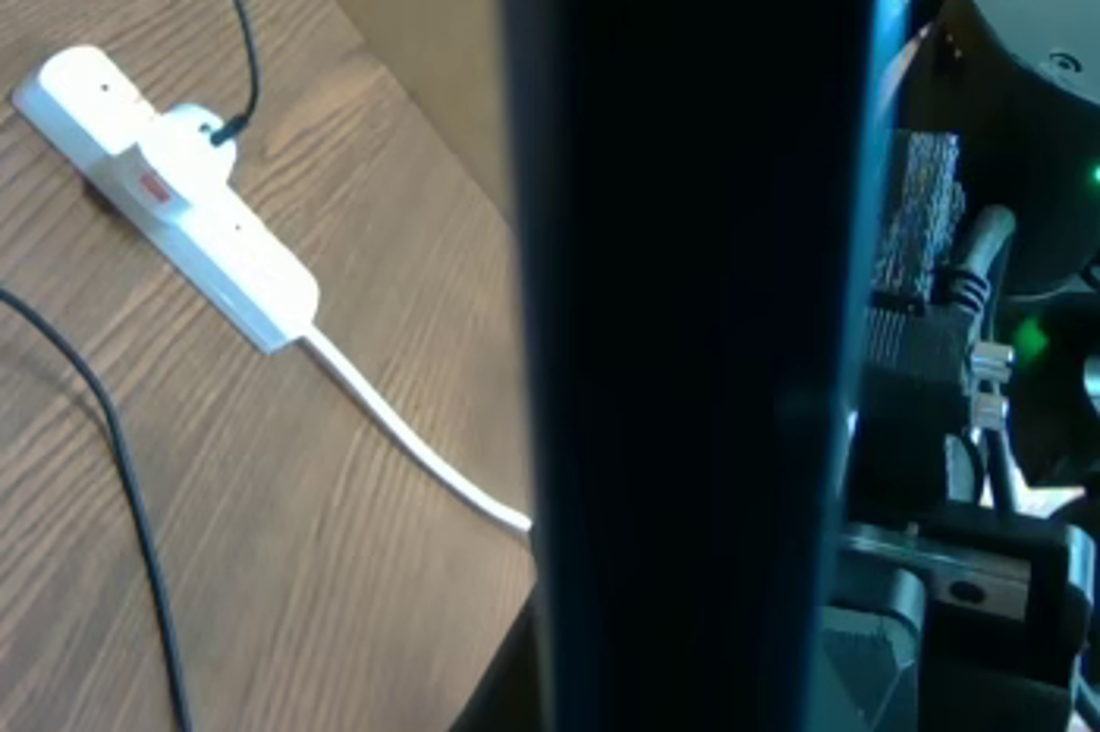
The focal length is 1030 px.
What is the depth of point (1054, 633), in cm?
17.8
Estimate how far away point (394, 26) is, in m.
0.936
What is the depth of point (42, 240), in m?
0.518
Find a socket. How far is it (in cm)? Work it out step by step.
Pixel: (139, 149)
Edges: (60, 55), (315, 310)
Apparent span = √((315 − 60)² + (310 − 55)²) = 361 px
Physical span ≈ 20.3 cm
Depth = focal length × physical span / apparent span = 1030 × 20.3 / 361 = 57.9 cm
